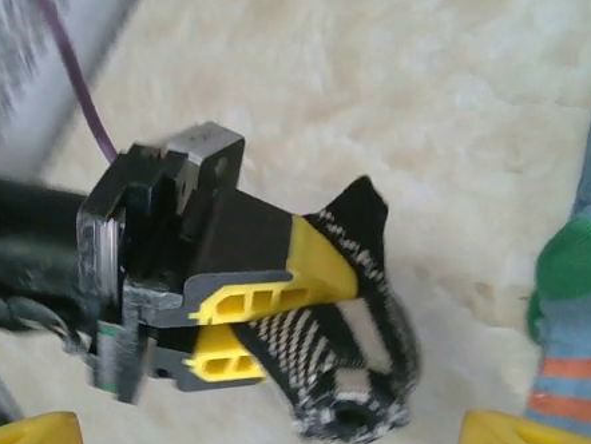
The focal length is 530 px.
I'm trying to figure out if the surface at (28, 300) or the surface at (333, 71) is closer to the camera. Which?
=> The surface at (28, 300).
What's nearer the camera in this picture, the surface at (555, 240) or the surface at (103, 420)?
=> The surface at (555, 240).
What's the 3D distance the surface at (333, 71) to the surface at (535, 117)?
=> 153 mm.
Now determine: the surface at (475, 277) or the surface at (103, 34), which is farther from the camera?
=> The surface at (103, 34).
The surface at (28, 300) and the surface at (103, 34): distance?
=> 543 mm.
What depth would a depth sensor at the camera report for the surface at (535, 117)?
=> 303 mm.
